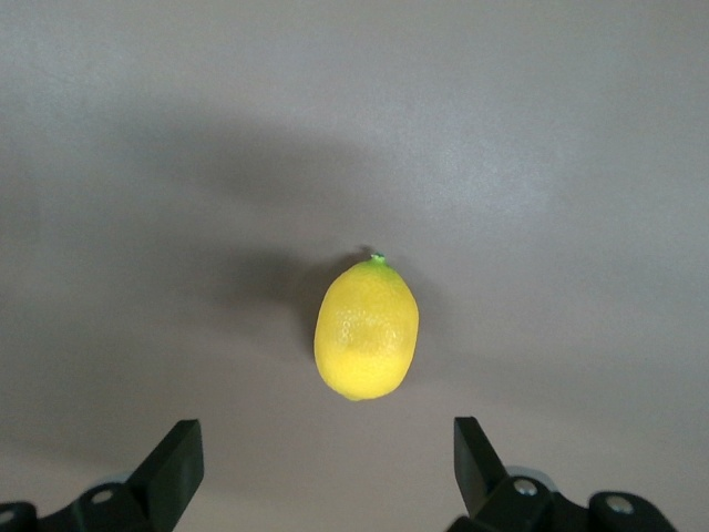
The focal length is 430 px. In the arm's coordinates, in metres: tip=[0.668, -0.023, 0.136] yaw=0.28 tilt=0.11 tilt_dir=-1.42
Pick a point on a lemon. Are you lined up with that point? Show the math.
Lemon: at (368, 318)
Spot straight below the gripper: (338, 340)
Gap right in the image ≈ 0.017 m
Gap up in the image ≈ 0.013 m
Image right, in the arm's axes = (cos(yaw), sin(yaw)) = (cos(0.28), sin(0.28)) = (0.961, 0.276)
Image up, in the arm's axes = (-sin(yaw), cos(yaw)) = (-0.276, 0.961)
Move = gap right · image right + gap up · image up = 0.017 · (0.961, 0.276) + 0.013 · (-0.276, 0.961) = (0.013, 0.017) m
New position = tip + move = (0.668, -0.023) + (0.013, 0.017) = (0.681, -0.006) m
Distance to move = √(0.013² + 0.017²) = 0.021 m
Lined up (within 0.02 m)? 0.021 ≥ 0.02, so no
